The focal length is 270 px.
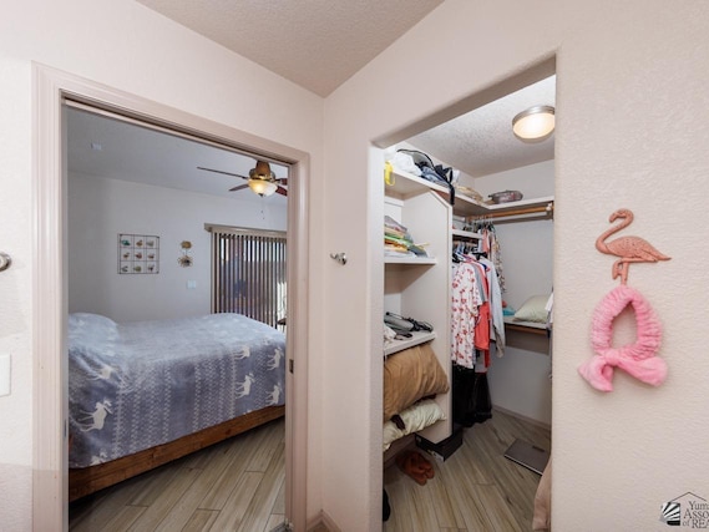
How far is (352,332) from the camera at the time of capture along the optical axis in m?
1.36

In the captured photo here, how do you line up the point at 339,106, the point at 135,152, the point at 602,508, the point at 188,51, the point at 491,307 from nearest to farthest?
the point at 602,508 → the point at 188,51 → the point at 339,106 → the point at 491,307 → the point at 135,152

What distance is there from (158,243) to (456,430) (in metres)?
4.39

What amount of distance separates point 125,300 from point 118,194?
142 centimetres

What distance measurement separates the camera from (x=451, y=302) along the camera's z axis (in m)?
2.06

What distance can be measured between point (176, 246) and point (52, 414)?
3.76 metres

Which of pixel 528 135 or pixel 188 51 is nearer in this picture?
pixel 188 51

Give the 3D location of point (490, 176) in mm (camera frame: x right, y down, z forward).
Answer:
(1465, -970, 2942)

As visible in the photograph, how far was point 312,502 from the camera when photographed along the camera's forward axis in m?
1.49

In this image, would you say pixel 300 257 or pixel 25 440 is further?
pixel 300 257

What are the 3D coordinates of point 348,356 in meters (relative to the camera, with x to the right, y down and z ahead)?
(-0.03, 0.46, 1.38)

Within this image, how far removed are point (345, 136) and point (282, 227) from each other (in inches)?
152

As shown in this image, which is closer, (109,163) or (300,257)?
(300,257)

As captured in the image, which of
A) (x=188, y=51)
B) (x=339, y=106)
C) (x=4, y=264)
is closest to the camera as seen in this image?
(x=4, y=264)

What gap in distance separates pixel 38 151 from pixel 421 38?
1360 mm

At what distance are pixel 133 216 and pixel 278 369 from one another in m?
3.09

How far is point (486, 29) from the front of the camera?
87 cm

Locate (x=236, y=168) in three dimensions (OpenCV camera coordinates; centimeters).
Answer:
(-137, -112, 315)

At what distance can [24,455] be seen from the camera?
82 cm

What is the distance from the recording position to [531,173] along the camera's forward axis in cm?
265

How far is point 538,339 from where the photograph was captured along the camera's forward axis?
2.62 metres

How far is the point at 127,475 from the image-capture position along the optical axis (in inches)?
71.4

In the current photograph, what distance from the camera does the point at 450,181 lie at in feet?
6.93
